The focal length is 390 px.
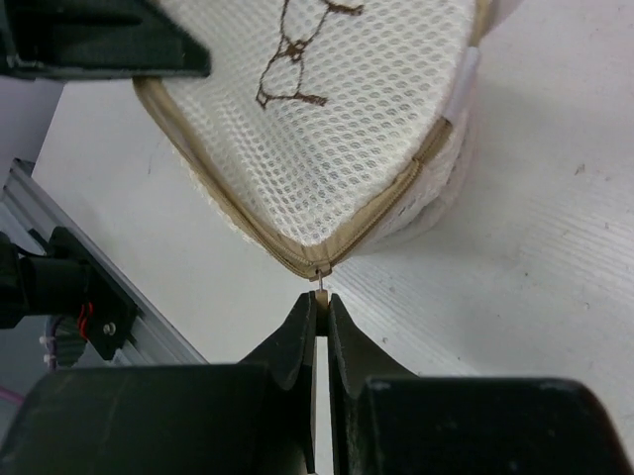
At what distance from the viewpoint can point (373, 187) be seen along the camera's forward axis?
13.6cm

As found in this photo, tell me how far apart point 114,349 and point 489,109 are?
41.8 cm

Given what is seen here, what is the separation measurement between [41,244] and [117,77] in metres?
0.419

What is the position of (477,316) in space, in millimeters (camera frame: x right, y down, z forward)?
(95, 45, 242)

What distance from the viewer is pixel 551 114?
23.4 cm

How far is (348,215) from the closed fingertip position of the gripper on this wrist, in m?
0.032

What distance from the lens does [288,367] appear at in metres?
0.076

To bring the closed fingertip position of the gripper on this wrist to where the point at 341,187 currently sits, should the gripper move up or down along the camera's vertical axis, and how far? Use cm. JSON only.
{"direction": "up", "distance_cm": 3.8}

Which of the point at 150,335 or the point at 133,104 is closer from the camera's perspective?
the point at 150,335

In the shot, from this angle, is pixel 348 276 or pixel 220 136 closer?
pixel 220 136

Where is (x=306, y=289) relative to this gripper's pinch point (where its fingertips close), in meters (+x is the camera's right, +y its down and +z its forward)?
(-0.013, 0.018, 0.158)

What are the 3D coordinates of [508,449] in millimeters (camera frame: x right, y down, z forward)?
(14, 16, 29)

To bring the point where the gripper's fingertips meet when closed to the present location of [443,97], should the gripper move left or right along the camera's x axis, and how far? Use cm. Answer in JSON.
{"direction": "right", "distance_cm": 4.1}

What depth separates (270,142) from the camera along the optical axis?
155mm

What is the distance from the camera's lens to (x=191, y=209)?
0.386 meters

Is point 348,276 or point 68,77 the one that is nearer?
point 68,77

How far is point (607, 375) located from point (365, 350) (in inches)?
7.54

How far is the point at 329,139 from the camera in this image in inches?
5.63

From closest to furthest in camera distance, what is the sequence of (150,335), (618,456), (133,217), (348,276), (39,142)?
(618,456) → (348,276) → (150,335) → (133,217) → (39,142)

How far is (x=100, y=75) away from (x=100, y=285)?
0.314m

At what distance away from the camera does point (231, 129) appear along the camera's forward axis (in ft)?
0.543

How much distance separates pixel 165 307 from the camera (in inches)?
15.39

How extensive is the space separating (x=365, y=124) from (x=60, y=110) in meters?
0.588

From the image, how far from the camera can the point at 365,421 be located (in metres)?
0.036

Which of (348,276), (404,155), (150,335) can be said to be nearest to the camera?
(404,155)

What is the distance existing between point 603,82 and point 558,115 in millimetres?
28

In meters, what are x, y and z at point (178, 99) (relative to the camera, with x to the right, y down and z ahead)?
(-0.069, -0.068, 0.182)
